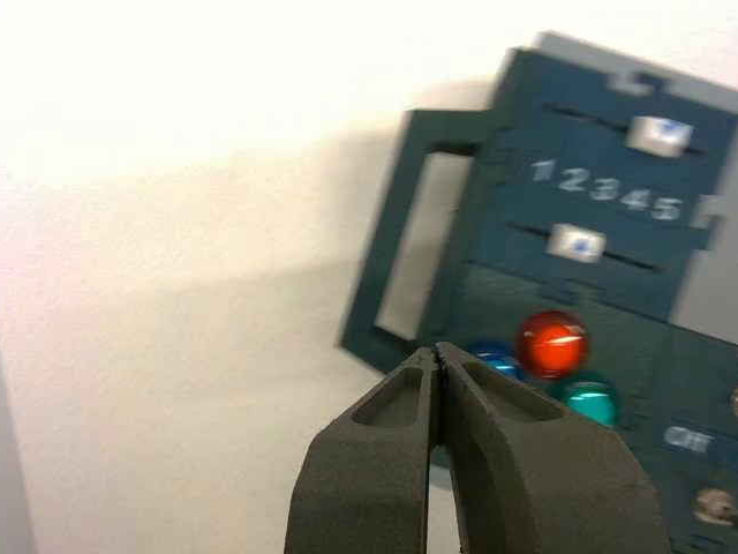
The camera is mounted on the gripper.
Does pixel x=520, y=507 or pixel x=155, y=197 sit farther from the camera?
pixel x=155, y=197
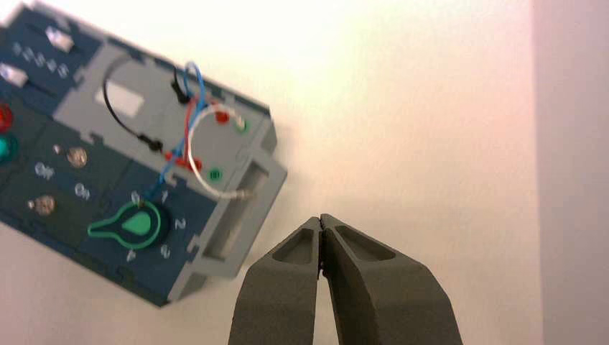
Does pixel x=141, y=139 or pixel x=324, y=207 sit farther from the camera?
pixel x=324, y=207
